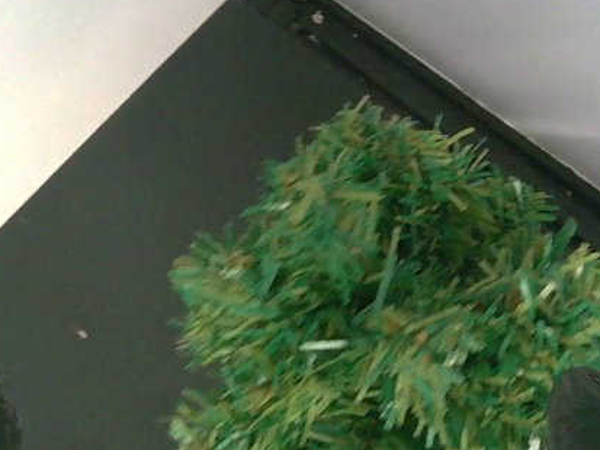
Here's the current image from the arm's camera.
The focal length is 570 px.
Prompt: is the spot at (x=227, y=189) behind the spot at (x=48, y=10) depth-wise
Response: Yes

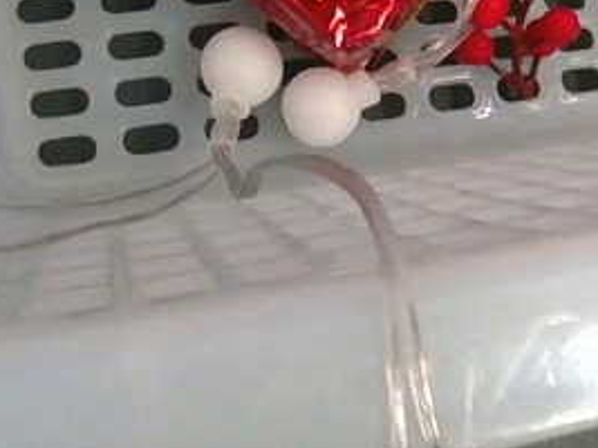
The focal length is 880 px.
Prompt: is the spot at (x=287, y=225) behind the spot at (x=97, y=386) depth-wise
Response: Yes

